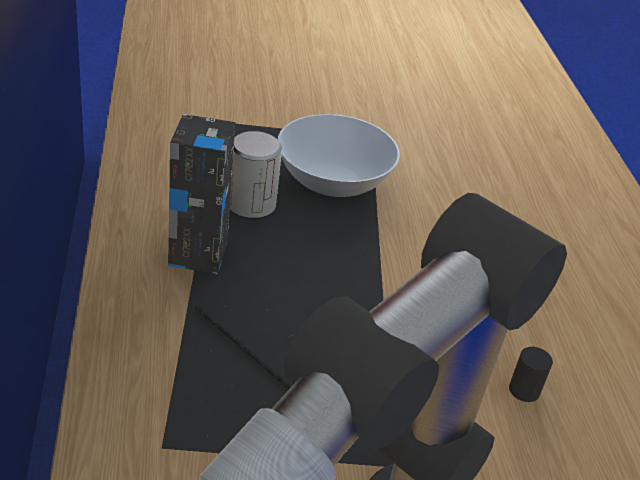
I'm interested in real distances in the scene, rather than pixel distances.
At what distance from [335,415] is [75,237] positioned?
173.3 centimetres

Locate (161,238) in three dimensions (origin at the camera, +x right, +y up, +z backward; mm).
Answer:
(-223, 2, -1261)

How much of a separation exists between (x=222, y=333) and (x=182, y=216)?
0.530 feet

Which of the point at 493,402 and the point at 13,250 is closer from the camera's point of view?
the point at 493,402

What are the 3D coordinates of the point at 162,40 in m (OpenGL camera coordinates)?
(-0.304, 0.385, -1.728)

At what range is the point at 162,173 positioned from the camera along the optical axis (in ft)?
4.541

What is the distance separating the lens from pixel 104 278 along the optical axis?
1.183 meters

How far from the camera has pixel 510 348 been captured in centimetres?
116.9

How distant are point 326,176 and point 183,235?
0.323 m

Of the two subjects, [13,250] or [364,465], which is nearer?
[364,465]

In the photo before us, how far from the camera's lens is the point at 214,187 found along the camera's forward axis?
1.127 metres

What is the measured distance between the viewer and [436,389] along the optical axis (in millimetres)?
787

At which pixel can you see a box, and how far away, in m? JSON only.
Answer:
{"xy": [200, 192], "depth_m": 1.134}

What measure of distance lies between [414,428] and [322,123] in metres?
0.732

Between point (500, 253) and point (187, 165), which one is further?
point (187, 165)

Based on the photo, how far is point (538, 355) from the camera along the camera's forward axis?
1083 millimetres

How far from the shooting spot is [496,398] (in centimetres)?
109.7

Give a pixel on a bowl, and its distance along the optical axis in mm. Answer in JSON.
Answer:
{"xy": [337, 154], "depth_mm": 1463}

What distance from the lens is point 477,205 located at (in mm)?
719
